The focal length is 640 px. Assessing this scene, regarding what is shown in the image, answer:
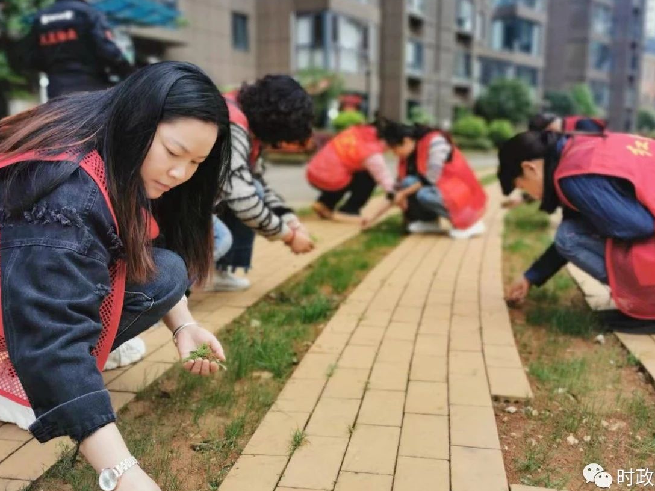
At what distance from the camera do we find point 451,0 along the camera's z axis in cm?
3223

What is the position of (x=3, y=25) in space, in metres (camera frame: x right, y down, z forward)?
(-6.71, -4.56, 13.34)

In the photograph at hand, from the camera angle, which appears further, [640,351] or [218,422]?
[640,351]

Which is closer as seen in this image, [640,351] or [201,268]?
[201,268]

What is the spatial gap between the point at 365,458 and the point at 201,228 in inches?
33.6

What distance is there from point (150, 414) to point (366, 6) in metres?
26.1

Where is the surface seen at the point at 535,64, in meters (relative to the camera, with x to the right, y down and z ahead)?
(13.36, -11.66, 41.02)

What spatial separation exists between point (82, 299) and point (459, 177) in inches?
190

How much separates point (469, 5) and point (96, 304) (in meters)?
36.2

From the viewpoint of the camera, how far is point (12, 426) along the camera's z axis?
210cm

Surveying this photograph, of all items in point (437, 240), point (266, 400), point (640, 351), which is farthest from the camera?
point (437, 240)

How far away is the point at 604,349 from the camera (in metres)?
2.83

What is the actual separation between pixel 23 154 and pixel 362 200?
5601mm

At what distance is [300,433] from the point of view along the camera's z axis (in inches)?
79.1

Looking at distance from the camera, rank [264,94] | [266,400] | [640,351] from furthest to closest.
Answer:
[264,94]
[640,351]
[266,400]

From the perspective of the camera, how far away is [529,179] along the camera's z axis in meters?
3.08

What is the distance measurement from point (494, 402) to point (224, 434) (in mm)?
964

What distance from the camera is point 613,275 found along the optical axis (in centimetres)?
291

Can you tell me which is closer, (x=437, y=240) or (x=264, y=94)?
(x=264, y=94)

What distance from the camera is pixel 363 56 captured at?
2634cm

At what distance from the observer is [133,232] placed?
150cm

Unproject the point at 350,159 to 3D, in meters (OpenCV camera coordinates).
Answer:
(0.23, -0.86, 6.44)

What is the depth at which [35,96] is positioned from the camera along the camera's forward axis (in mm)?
14829
